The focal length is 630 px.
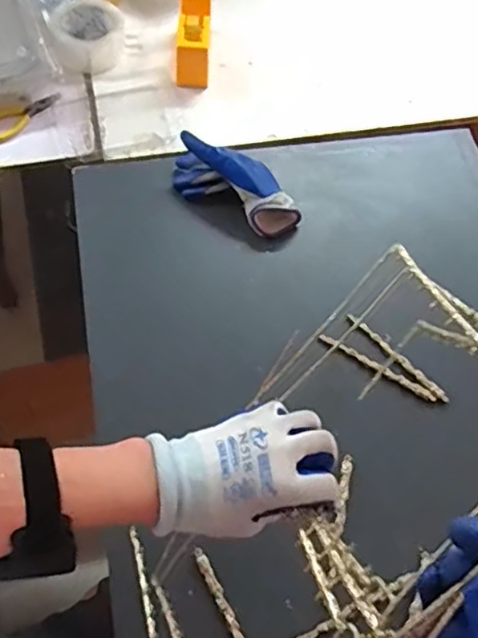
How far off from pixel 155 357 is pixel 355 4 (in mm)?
720

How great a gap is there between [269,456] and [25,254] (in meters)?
1.223

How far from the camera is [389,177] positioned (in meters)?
0.920

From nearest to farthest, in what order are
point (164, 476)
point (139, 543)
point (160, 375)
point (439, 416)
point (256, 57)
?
point (164, 476) < point (139, 543) < point (439, 416) < point (160, 375) < point (256, 57)

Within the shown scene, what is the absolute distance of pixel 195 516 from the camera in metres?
0.443

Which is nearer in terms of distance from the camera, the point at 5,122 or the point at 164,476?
the point at 164,476

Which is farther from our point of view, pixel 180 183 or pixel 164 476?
pixel 180 183

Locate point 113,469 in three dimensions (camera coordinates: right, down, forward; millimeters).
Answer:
(-84, 100, 426)

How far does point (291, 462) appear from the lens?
1.456ft

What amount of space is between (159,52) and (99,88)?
0.388 feet

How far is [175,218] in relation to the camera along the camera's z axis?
85.6cm

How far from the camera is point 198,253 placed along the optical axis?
0.851m

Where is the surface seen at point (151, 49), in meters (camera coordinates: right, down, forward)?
(-0.139, -0.431, 0.994)

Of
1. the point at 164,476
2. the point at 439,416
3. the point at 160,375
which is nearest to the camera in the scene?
the point at 164,476

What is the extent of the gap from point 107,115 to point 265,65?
27.4 centimetres

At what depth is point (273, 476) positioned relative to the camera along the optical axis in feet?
1.431

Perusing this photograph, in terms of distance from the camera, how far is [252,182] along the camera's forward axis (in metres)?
0.821

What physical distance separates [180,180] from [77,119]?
20.0 cm

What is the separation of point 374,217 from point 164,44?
44.0 cm

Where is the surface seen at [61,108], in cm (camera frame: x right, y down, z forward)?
(-26.2, -31.0, 92.0)

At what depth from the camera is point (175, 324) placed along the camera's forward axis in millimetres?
848

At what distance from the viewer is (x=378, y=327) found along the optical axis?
31.60 inches

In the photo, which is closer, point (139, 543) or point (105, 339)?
point (139, 543)
